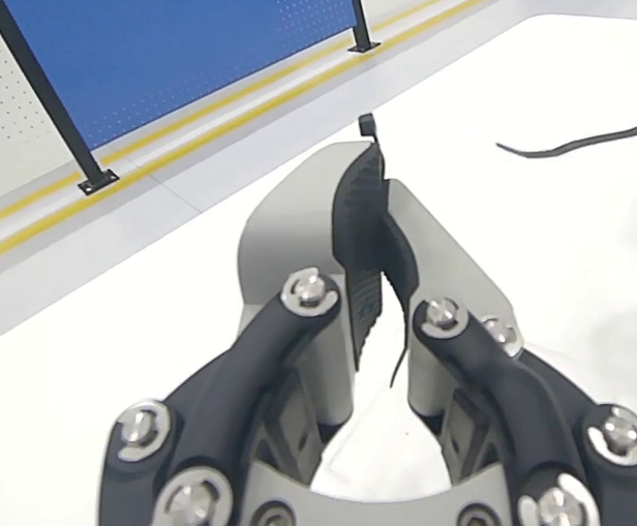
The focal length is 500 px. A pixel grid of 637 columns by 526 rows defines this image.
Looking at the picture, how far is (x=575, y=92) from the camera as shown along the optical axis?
44.6 cm

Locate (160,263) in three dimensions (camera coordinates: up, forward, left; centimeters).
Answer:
(0.1, 42.2, 12.8)

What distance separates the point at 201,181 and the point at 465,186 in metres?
1.59

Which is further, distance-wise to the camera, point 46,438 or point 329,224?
point 46,438

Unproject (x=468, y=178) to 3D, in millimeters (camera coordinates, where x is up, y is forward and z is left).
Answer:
(69, 392, -123)

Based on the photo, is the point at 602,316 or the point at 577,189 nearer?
the point at 602,316

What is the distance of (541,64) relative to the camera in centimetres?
50.9

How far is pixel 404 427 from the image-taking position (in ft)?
0.83

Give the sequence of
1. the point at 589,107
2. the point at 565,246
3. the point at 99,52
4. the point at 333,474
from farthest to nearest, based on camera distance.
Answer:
1. the point at 99,52
2. the point at 589,107
3. the point at 565,246
4. the point at 333,474

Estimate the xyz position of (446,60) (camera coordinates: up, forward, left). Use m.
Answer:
(0.934, 2.142, -0.589)

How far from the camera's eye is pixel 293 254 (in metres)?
0.11

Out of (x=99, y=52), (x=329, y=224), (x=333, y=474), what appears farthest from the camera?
(x=99, y=52)

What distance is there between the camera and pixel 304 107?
2.14 m

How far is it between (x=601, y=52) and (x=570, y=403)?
0.56 metres

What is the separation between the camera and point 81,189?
6.583 ft

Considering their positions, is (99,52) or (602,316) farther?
(99,52)

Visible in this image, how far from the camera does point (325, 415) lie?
0.10 meters

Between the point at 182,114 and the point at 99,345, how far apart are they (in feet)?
6.70

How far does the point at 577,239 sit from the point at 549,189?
58 mm

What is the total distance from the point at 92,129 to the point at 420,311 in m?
2.14

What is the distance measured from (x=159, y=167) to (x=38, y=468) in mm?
1891

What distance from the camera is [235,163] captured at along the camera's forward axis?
190.1 centimetres

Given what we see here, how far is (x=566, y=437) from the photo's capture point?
2.75 inches
